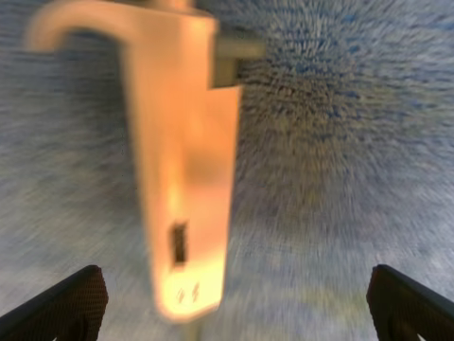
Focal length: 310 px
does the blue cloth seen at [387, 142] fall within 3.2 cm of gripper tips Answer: No.
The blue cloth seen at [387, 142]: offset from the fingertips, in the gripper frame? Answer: 5.6 cm to the right; 3.4 cm up; 4.1 cm forward.
